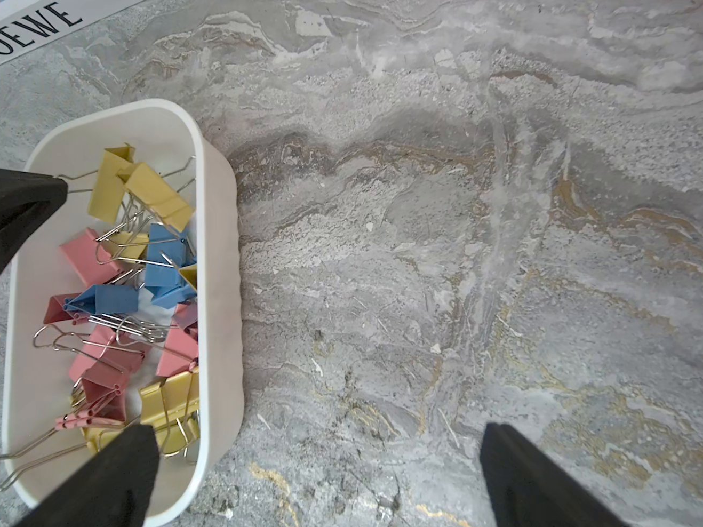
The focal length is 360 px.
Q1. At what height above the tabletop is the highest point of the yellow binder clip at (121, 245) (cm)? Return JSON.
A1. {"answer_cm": 2.3}

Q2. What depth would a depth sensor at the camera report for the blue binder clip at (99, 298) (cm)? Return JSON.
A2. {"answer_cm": 26.1}

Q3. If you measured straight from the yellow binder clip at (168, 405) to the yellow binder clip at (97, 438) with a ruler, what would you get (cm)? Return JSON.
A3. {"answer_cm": 6.8}

